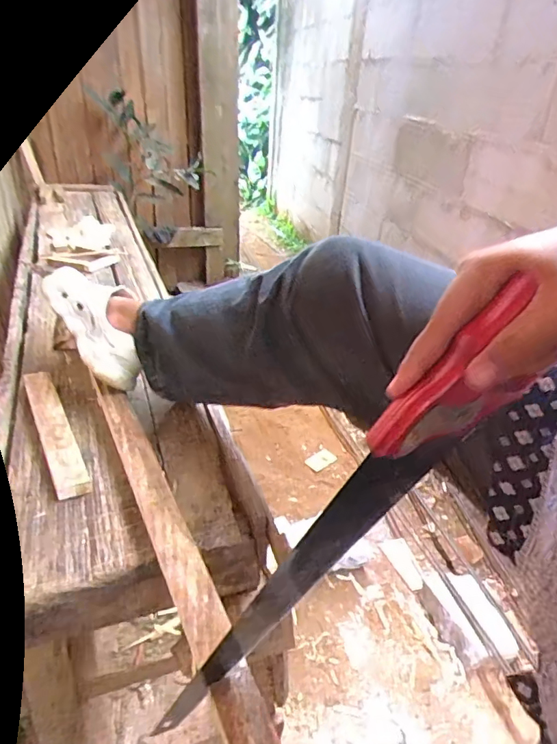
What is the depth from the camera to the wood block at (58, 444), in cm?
71.2
